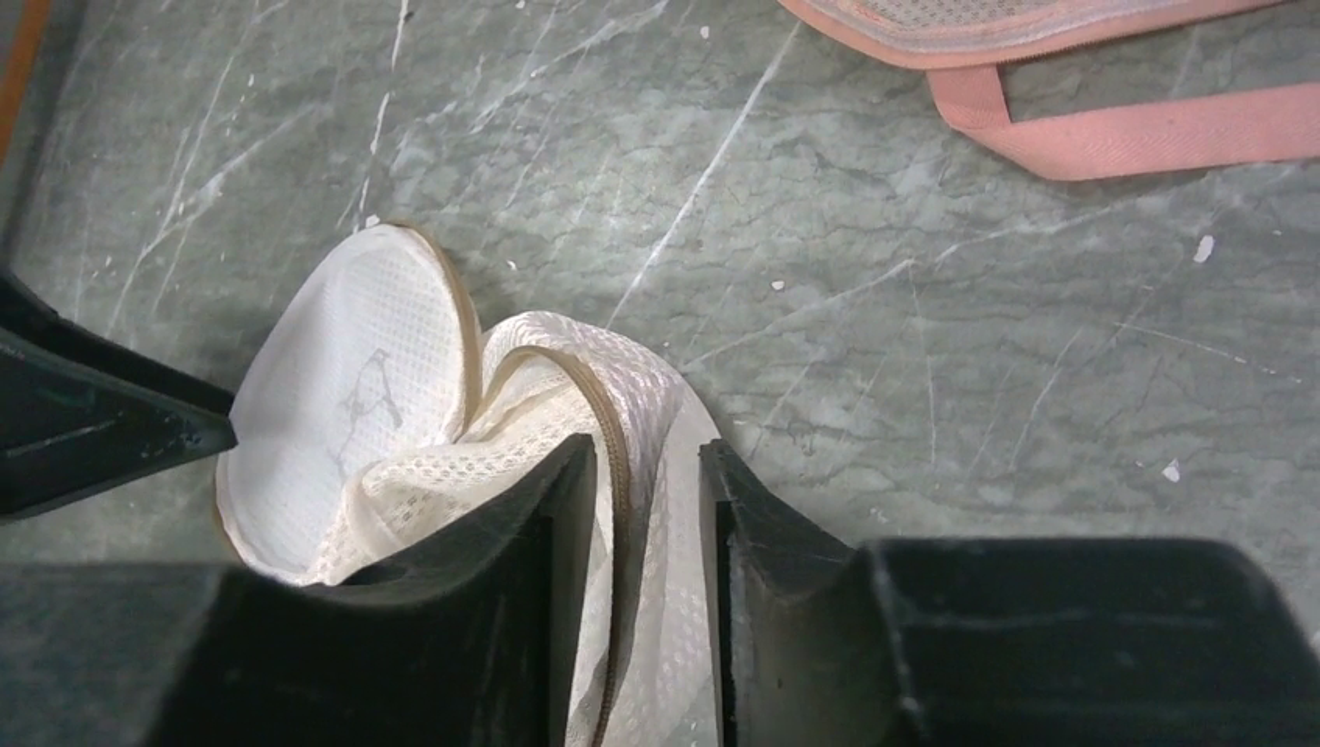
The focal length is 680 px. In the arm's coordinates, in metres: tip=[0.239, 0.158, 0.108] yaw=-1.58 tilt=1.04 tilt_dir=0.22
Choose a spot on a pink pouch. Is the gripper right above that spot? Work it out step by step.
Pink pouch: at (947, 38)
Going straight down, the gripper lands at: (763, 455)
Offset right in the picture ~ 0.069 m
Offset up in the picture ~ 0.128 m
Picture right, in the arm's axes = (cos(yaw), sin(yaw)) = (cos(-1.58), sin(-1.58)) = (-0.009, -1.000)
Picture up, in the arm's axes = (-sin(yaw), cos(yaw)) = (1.000, -0.009)
Move = offset right * picture right + offset up * picture up = 0.069 * (-0.009, -1.000) + 0.128 * (1.000, -0.009) = (0.127, -0.070) m
New position = tip + move = (0.239, 0.158) + (0.127, -0.070) = (0.366, 0.088) m
Distance to move = sqrt(0.127**2 + (-0.070)**2) = 0.145 m
Lined up (within 0.02 m)? 0.145 >= 0.02, so no
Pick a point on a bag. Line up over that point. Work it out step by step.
Bag: at (400, 413)
Going straight down, the gripper lands at: (763, 455)
Offset right in the picture ~ -0.138 m
Offset up in the picture ~ 0.018 m
Picture right, in the arm's axes = (cos(yaw), sin(yaw)) = (cos(-1.58), sin(-1.58)) = (-0.009, -1.000)
Picture up, in the arm's axes = (-sin(yaw), cos(yaw)) = (1.000, -0.009)
Move = offset right * picture right + offset up * picture up = -0.138 * (-0.009, -1.000) + 0.018 * (1.000, -0.009) = (0.019, 0.138) m
New position = tip + move = (0.239, 0.158) + (0.019, 0.138) = (0.258, 0.296) m
Distance to move = sqrt(0.019**2 + 0.138**2) = 0.139 m
Lined up before moving (within 0.02 m)? 0.139 >= 0.02, so no
